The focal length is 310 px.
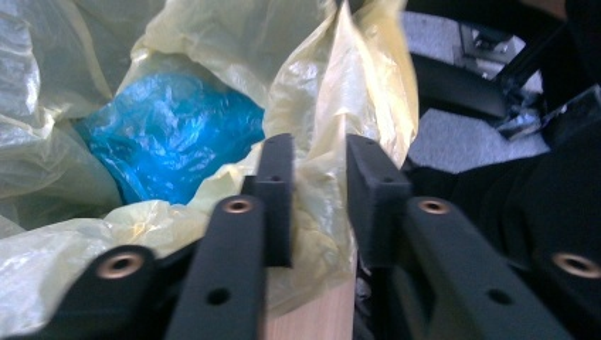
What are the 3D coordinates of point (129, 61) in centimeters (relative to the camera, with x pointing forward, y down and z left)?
(25.3, -9.0, 14.1)

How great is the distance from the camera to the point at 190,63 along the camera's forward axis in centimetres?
23.6

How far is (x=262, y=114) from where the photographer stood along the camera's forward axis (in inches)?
9.31

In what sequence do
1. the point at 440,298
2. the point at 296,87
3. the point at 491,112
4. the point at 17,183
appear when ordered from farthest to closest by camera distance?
the point at 491,112
the point at 17,183
the point at 296,87
the point at 440,298

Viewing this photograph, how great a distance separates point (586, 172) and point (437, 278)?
352 millimetres

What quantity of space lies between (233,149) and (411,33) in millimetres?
1273

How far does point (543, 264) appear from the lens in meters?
0.063

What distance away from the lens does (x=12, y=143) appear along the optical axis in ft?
0.574

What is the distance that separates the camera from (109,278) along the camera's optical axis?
2.22 inches

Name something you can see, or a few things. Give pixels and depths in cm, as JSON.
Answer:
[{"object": "bag", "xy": [347, 91], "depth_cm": 12.2}]

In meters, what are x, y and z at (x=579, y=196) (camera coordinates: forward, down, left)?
(0.290, 0.025, -0.265)

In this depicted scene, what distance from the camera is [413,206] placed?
0.076m

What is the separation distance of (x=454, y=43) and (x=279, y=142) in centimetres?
142.8

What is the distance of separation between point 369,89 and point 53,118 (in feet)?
0.636

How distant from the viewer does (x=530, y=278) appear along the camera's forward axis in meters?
0.063

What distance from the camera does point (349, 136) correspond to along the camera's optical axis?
0.109 m

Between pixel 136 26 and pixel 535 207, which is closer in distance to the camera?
pixel 136 26
